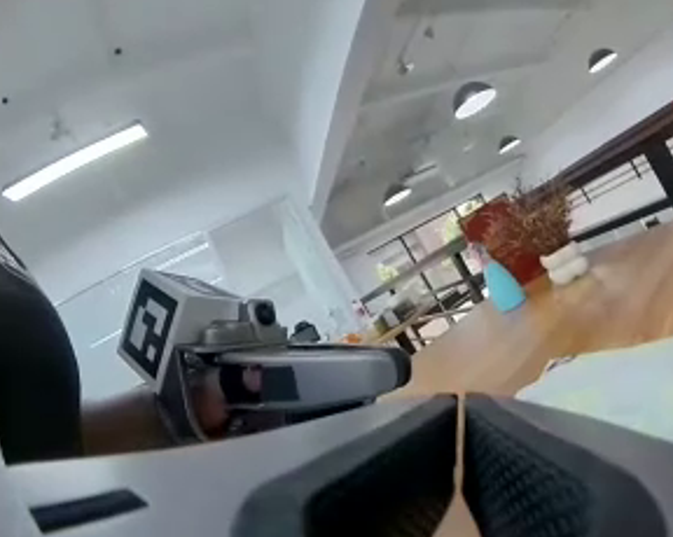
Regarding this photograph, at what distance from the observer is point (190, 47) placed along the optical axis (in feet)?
9.975

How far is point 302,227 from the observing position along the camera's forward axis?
405.9cm

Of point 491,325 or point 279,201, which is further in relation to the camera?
point 279,201

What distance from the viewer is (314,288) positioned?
4025 mm

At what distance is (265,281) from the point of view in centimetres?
396.5

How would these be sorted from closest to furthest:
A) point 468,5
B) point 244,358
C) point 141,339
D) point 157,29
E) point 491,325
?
point 244,358
point 141,339
point 491,325
point 157,29
point 468,5

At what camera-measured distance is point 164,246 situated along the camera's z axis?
12.623ft

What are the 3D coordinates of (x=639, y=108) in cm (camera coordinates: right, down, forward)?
(520.3, -282.2, 428.1)

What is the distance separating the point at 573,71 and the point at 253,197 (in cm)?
624.1

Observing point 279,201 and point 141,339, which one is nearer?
point 141,339

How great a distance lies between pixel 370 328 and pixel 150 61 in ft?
10.237

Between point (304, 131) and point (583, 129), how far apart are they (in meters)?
5.563

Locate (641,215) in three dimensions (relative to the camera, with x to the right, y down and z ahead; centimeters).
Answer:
(90.2, -14.0, 78.9)

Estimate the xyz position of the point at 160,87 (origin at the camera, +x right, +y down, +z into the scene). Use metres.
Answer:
(-1.850, -1.703, 3.307)

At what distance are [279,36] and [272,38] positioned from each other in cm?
21.1

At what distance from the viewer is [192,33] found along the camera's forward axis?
2.913 metres

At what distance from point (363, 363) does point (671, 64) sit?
7.449m

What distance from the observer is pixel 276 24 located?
8.905 ft

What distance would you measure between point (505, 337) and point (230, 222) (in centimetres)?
368.2

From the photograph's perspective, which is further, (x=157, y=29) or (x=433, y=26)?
(x=433, y=26)

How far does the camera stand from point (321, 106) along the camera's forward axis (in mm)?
2582

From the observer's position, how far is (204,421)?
0.221 meters

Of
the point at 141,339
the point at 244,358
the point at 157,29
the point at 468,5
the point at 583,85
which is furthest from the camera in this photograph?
the point at 583,85
